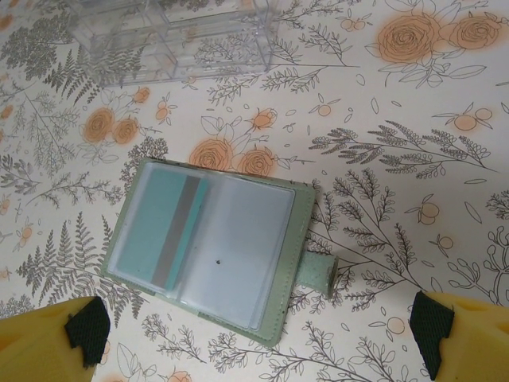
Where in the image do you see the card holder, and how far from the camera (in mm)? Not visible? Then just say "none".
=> (238, 255), 213 mm
